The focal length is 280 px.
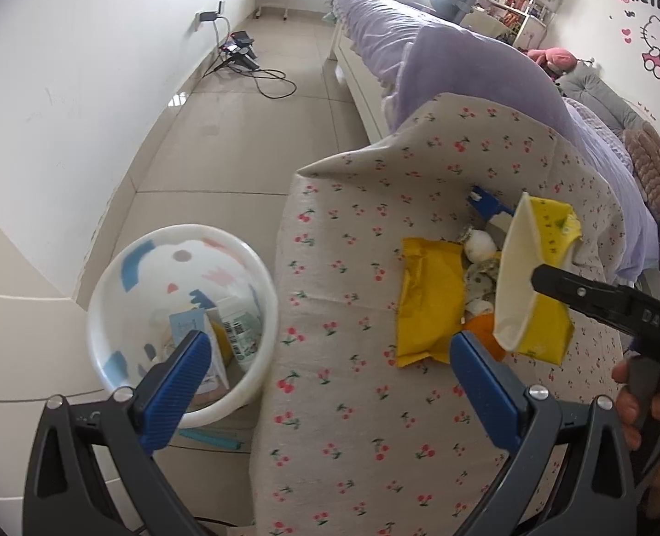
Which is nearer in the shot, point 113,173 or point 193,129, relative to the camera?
point 113,173

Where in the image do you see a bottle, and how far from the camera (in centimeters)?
(240, 328), 32.6 centimeters

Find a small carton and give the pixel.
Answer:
[187,323]

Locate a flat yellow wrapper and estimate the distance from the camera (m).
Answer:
(427, 310), 0.237 m

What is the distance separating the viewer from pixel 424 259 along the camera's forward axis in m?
0.260

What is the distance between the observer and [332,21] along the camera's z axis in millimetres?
1144

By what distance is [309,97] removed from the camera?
1014 mm

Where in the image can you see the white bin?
(167, 259)

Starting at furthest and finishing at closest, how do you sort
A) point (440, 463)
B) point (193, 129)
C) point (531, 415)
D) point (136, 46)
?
1. point (193, 129)
2. point (136, 46)
3. point (440, 463)
4. point (531, 415)

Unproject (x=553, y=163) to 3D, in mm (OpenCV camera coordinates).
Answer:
(267, -120, 241)

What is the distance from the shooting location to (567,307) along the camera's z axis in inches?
5.27

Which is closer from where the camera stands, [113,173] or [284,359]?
[284,359]

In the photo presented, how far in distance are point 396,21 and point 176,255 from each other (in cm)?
75.5

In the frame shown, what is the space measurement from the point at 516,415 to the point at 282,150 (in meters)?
0.868

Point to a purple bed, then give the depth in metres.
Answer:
(434, 48), 0.230 metres

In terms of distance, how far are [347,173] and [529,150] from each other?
8.57 inches

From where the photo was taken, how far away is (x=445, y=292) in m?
0.239

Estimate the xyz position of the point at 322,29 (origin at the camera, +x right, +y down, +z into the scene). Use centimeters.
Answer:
(-6.4, -201.9, 176.9)

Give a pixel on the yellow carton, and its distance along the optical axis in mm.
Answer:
[535,296], 142 mm

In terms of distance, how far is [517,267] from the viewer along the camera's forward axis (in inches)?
7.16

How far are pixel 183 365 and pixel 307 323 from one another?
14.3cm

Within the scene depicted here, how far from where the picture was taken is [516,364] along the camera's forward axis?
0.242 meters

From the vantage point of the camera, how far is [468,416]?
208 mm
